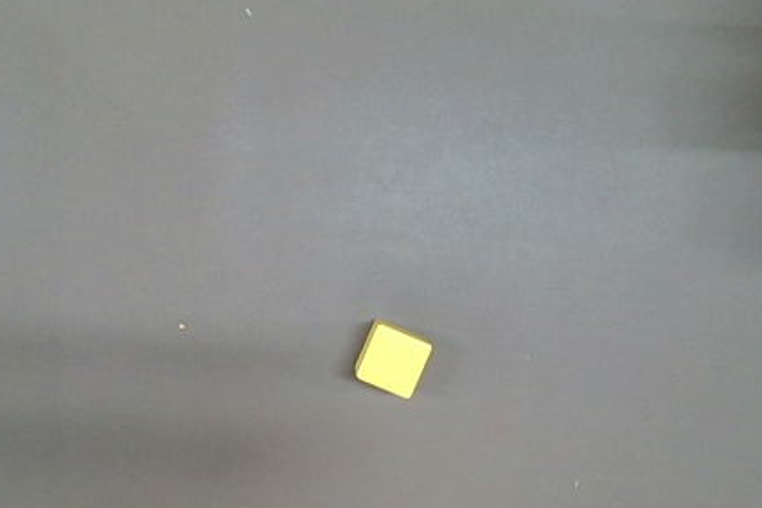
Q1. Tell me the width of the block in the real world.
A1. approx. 5.6 cm

